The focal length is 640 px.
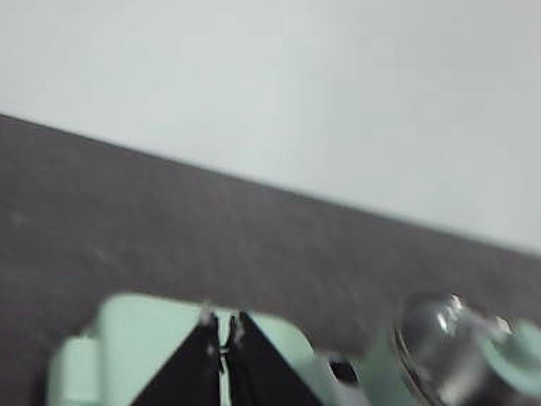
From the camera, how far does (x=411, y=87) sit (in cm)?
85.8

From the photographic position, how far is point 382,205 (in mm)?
969

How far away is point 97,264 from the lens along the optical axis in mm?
575

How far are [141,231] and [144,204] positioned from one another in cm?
5.2

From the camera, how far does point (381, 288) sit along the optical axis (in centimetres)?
77.8

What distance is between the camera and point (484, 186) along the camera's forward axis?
1.002 m

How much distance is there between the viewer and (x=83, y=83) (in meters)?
0.723

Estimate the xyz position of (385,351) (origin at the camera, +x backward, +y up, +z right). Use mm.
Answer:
(-447, -102, 78)

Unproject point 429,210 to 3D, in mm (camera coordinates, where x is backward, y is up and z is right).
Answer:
(-1001, -10, 243)

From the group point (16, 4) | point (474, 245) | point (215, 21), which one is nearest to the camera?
point (16, 4)

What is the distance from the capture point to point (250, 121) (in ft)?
2.683

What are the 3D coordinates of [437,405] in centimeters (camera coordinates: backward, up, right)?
(-39.9, -12.2, 10.0)

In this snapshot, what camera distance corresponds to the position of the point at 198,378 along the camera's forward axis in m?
0.093

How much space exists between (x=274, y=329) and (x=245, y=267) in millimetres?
212

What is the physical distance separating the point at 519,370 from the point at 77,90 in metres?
0.540

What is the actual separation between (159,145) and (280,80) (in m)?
0.173

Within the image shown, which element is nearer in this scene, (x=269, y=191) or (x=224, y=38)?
(x=224, y=38)

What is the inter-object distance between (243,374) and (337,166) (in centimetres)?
81.5

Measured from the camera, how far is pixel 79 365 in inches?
14.73

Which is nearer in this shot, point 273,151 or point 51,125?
point 51,125

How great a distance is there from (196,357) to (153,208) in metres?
0.604

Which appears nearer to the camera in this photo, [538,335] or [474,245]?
[538,335]

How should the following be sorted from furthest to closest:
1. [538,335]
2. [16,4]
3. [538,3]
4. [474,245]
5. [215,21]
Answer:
1. [474,245]
2. [538,3]
3. [215,21]
4. [16,4]
5. [538,335]
